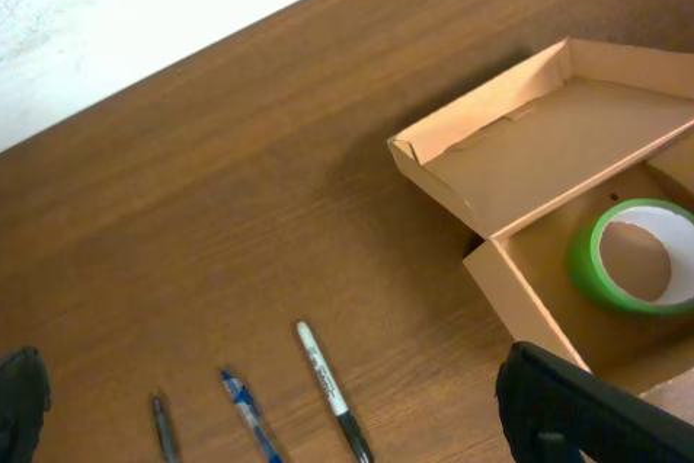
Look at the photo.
The box at pixel [594, 128] is where the blue pen at pixel [236, 388] has to end up. Which way does it move, left or right?

right

Which item is closer to the fingertips of the robot's gripper, the marker at pixel [332, 392] or the green tape roll at pixel [675, 227]?

marker

To get the box at pixel [594, 128] onto the marker at pixel [332, 392], is the required image direction down or up?

down

To steer the gripper toward the blue pen at pixel [236, 388], which vertical direction in the image is correct?

down

